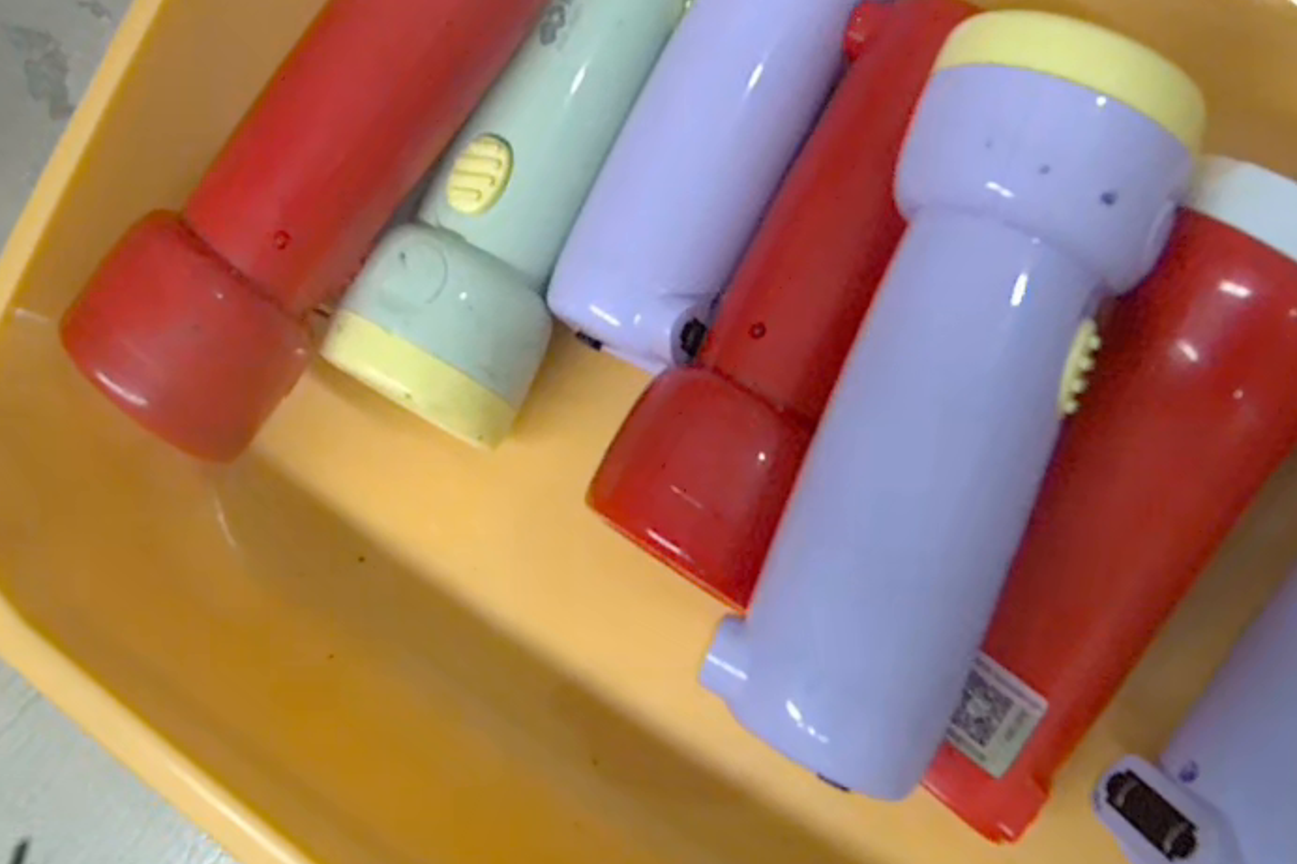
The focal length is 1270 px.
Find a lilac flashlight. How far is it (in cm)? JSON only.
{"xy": [1050, 139], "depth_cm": 21.0}
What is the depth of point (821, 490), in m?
0.218
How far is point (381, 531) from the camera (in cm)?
30.4
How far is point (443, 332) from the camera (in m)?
0.269
